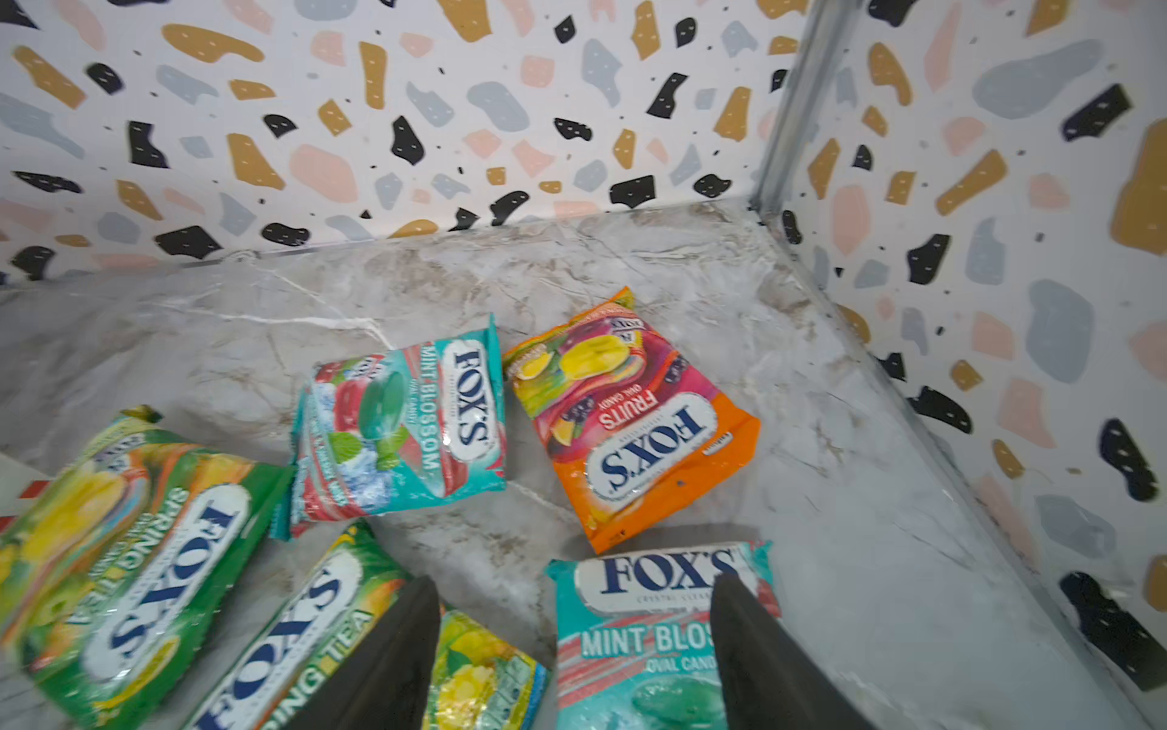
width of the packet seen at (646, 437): 12.0 centimeters
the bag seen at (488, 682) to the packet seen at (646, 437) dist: 15.2 centimeters
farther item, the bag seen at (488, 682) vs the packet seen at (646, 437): The packet
